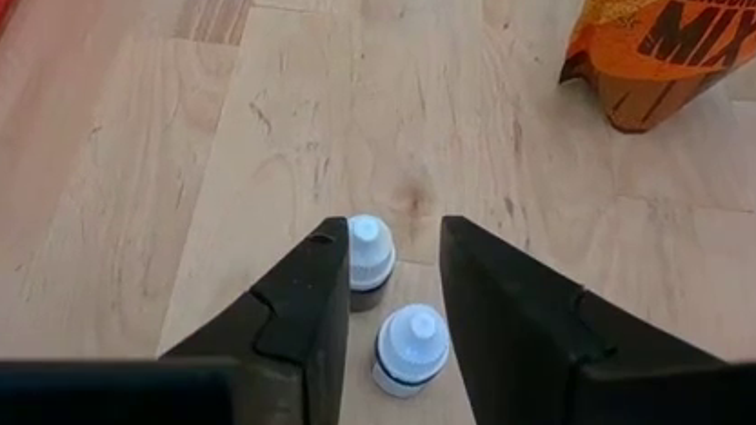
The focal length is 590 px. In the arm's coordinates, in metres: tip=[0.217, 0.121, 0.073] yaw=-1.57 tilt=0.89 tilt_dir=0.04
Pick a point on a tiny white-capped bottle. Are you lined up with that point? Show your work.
Tiny white-capped bottle: at (413, 347)
Spot straight below the gripper: (386, 304)
Gap right in the image ≈ 0.005 m
Gap up in the image ≈ -0.012 m
Image right, in the arm's axes = (cos(yaw), sin(yaw)) = (cos(-1.57), sin(-1.57)) = (0.001, -1.000)
Image up, in the arm's axes = (-sin(yaw), cos(yaw)) = (1.000, 0.001)
Move = gap right × image right + gap up × image up = 0.005 × (0.001, -1.000) + (-0.012) × (1.000, 0.001) = (-0.012, -0.005) m
Target = tip + move = (0.217, 0.121) + (-0.012, -0.005) = (0.205, 0.116) m
Length of the move = √((-0.012)² + (-0.005)²) = 0.013 m
Lined up (within 0.02 m)? 0.013 < 0.02, so yes
